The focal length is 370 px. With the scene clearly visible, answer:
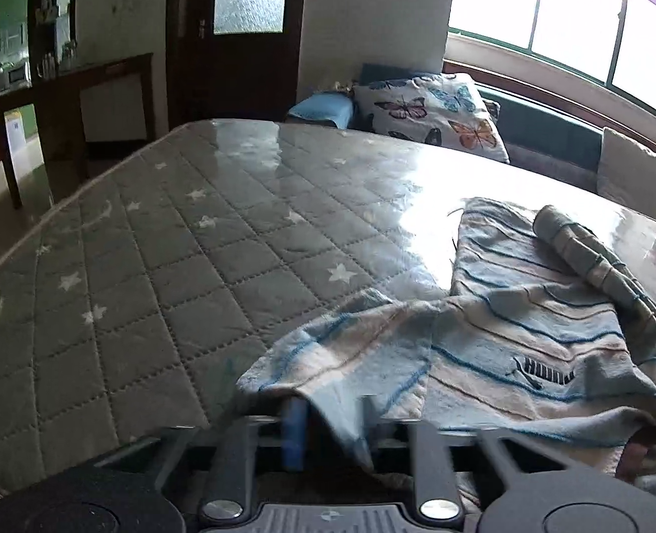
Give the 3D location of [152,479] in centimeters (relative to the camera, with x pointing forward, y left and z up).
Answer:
(6.2, 3.7, -4.3)

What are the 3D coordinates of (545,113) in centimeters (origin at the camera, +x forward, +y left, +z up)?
(163.6, -114.6, 86.1)

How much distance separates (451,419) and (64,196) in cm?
252.4

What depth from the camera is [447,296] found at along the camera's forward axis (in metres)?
0.295

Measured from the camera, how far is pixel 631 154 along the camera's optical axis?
4.912 ft

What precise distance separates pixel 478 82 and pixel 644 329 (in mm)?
2156

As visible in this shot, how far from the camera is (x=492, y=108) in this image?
5.430 feet

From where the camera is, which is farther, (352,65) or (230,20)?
(230,20)

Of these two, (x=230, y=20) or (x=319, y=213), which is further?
(x=230, y=20)

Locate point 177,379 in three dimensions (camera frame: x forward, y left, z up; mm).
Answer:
(208, 93, -67)

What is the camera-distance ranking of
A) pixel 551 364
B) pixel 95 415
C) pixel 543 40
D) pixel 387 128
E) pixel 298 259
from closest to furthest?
pixel 95 415 < pixel 551 364 < pixel 298 259 < pixel 387 128 < pixel 543 40

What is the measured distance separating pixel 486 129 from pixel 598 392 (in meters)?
1.594

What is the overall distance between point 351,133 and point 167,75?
1995 millimetres

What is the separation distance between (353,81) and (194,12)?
1.239m

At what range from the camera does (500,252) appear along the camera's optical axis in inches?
14.11

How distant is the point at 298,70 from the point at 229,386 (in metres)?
2.082

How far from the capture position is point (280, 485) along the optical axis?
159 mm

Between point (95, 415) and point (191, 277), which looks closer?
point (95, 415)

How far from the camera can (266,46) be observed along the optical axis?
196.8 cm

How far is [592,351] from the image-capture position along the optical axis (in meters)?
0.224

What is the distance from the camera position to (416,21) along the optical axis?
5.424 feet

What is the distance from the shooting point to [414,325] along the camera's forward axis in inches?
9.47

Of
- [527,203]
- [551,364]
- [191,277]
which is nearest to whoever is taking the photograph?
[551,364]
